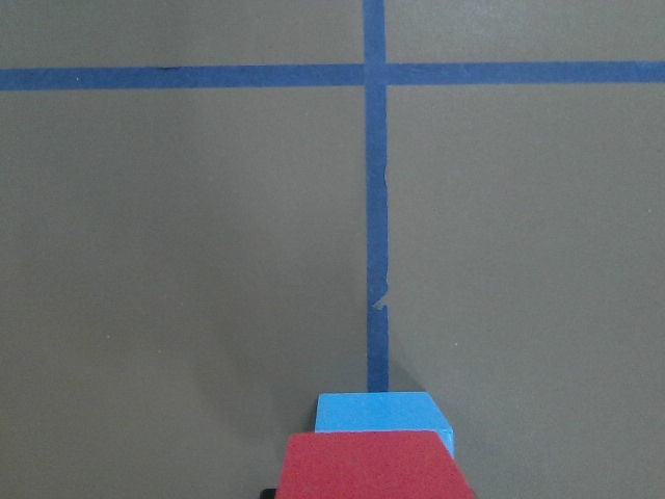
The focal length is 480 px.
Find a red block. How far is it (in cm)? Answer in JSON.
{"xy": [354, 465], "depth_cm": 13.7}
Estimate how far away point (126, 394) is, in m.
0.223
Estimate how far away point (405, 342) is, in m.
0.223
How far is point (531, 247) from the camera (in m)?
0.223
